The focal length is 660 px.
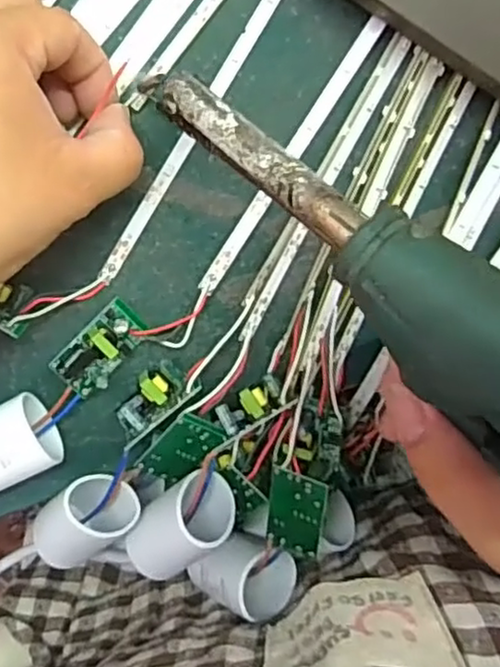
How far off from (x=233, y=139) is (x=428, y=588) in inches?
6.47

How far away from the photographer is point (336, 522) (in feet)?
1.023

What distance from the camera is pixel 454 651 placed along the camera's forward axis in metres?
0.227

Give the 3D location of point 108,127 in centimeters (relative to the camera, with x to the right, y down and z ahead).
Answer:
(-4.8, -7.1, 21.0)

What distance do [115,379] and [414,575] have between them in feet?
0.419

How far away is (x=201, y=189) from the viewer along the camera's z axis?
25.1cm

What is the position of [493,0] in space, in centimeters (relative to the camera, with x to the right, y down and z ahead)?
(8.1, -11.5, 22.3)

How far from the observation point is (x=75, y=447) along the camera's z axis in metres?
0.275

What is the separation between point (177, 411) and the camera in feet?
0.832

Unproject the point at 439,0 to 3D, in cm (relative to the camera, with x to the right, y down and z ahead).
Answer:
(6.3, -11.4, 22.0)

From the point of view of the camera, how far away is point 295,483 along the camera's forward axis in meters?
0.256

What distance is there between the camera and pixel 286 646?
23.8 cm

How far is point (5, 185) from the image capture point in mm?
177

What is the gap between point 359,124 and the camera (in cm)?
24.6
